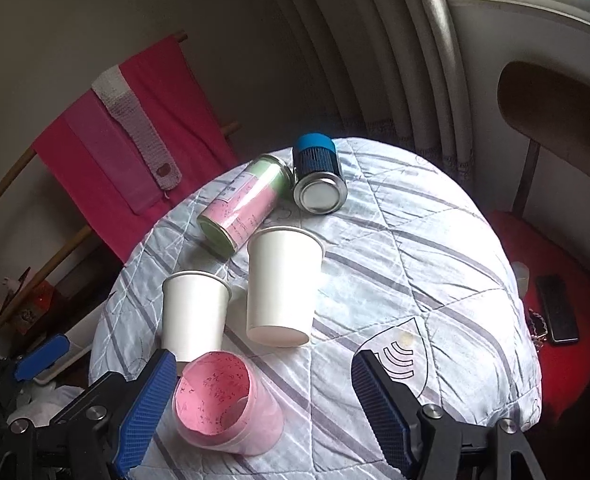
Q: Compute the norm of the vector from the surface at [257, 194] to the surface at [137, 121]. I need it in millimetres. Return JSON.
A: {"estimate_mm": 889}
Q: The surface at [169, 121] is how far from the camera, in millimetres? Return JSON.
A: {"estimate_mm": 992}
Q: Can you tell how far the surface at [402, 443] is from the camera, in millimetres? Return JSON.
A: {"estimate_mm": 61}
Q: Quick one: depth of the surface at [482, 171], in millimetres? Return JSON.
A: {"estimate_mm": 725}
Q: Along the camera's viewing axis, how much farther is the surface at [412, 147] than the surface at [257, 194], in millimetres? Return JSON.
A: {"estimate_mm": 543}
